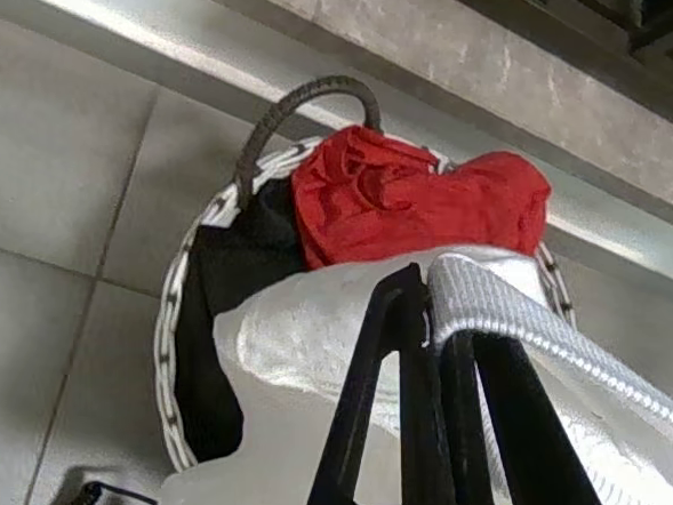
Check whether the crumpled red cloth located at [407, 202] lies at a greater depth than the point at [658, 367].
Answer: No
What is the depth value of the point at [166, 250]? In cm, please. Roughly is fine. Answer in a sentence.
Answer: Looking through the camera, the point at [166, 250] is about 88 cm away.
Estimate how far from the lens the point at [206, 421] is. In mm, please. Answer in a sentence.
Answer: The camera is separated from the point at [206, 421] by 544 mm.
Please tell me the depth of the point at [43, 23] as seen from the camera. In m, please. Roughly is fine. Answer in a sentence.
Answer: From the viewpoint of this photo, the point at [43, 23] is 0.83 m away.
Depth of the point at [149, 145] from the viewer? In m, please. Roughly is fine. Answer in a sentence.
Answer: The z-distance from the camera to the point at [149, 145] is 0.89 m.
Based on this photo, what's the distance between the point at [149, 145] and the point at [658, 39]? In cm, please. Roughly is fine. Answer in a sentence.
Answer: A straight line from the point at [149, 145] to the point at [658, 39] would be 56 cm long.
